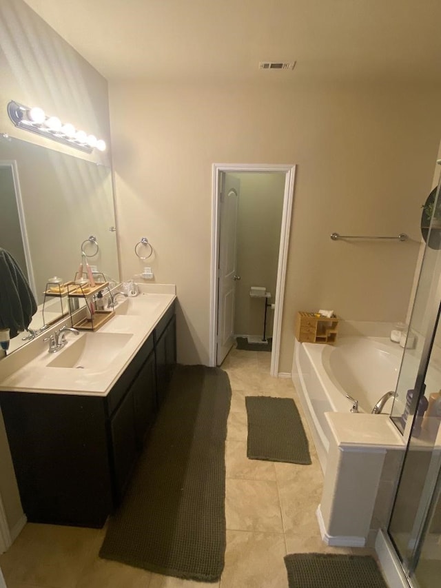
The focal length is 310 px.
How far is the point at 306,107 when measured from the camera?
245 centimetres

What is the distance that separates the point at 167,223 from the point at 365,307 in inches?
78.4

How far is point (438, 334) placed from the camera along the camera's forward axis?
1.41 metres

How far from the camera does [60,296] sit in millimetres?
1871

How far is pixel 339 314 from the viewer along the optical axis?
2.88 meters

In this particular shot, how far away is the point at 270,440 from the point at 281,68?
267 centimetres

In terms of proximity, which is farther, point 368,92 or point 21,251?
point 368,92

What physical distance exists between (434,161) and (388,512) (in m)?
2.52

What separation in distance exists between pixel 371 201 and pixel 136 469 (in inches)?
106

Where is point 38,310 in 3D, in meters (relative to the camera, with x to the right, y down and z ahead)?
(-1.05, 0.10, 1.76)

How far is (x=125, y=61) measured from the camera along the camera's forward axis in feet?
7.09

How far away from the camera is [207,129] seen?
8.39 ft

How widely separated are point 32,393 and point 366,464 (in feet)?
5.28

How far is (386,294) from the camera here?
110 inches

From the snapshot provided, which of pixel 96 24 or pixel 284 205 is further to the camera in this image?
pixel 284 205

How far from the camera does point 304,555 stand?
1522 millimetres

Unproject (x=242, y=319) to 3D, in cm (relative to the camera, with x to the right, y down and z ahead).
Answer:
(28, 33, 401)

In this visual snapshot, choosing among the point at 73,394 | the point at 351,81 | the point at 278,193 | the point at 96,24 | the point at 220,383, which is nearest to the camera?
the point at 73,394

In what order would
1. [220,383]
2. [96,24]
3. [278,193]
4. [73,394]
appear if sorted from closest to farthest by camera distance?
1. [73,394]
2. [96,24]
3. [220,383]
4. [278,193]

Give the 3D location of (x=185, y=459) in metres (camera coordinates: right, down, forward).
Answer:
(-0.24, 1.11, 2.05)

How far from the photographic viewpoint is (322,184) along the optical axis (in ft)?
8.50

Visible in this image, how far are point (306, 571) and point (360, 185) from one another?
8.54ft

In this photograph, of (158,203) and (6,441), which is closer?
(6,441)
